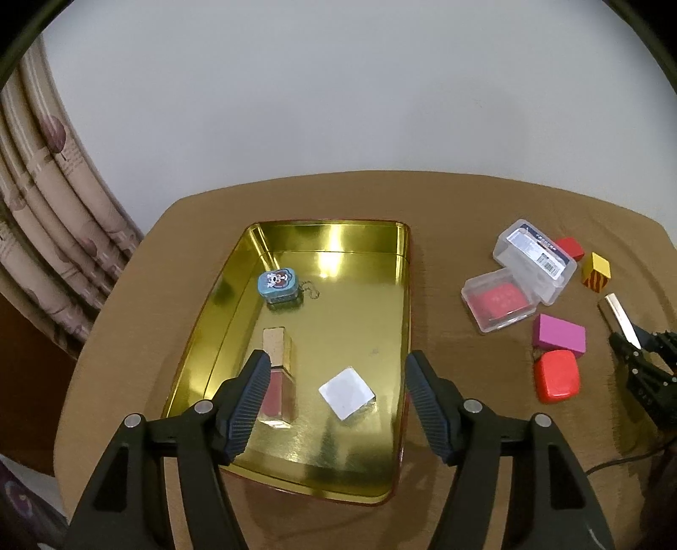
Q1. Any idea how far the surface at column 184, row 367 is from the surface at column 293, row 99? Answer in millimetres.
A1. They're about 387 mm apart.

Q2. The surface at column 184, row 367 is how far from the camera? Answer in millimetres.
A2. 184 mm, roughly.

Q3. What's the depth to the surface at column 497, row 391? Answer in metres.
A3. Approximately 0.17 m.

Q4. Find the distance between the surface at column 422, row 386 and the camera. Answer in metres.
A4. 0.09 m, roughly.

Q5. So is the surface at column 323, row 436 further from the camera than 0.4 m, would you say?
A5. No.

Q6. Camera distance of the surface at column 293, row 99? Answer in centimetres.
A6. Somewhere near 32 cm.

